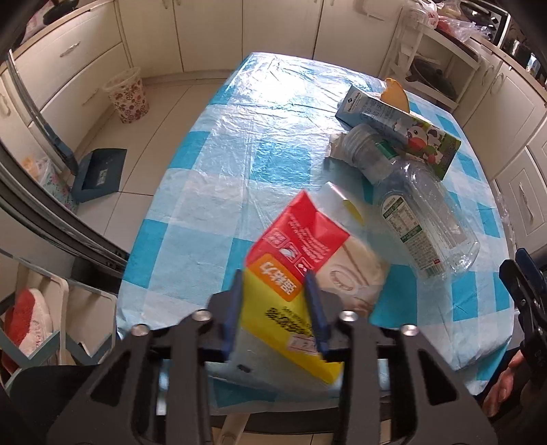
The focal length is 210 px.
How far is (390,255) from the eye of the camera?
6.45 inches

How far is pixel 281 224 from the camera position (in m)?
0.135

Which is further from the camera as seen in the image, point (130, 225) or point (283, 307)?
point (130, 225)

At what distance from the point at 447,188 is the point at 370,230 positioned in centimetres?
16.5

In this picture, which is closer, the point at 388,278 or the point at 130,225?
the point at 388,278

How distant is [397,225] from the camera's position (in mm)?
150

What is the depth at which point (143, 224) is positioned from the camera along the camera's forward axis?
6.15 inches

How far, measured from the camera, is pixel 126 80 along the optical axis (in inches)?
24.45

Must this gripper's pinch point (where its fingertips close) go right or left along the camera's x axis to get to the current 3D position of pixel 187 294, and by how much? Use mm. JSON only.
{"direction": "left", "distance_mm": 60}

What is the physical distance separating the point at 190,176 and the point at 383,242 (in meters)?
0.185

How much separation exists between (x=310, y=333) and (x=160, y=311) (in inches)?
4.12

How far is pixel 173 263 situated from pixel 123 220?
64.8cm

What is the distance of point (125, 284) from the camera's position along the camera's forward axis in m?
0.132

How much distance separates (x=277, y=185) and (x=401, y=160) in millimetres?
112

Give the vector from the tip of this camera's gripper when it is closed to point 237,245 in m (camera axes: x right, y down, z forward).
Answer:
(-0.026, -0.017, 0.026)

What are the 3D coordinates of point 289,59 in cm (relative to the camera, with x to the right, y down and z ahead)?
(3.4, -31.6, 31.7)

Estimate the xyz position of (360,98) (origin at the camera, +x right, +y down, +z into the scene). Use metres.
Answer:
(0.086, -0.120, 0.167)

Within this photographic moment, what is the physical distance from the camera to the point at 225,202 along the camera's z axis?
0.172 metres

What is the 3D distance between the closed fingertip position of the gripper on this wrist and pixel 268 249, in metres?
0.020

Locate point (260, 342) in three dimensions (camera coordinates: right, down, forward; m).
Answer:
(-0.008, 0.081, 0.125)

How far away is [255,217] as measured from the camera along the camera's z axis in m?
0.169

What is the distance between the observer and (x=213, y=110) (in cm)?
22.8

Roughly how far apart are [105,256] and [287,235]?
0.552 metres

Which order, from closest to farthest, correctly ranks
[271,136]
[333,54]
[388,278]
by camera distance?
[388,278] < [271,136] < [333,54]

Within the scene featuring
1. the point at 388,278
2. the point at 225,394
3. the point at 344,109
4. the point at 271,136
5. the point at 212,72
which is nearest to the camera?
the point at 225,394

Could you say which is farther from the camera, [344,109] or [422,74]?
[422,74]

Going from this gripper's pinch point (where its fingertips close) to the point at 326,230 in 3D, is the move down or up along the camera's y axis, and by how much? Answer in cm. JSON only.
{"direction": "up", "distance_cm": 2.9}
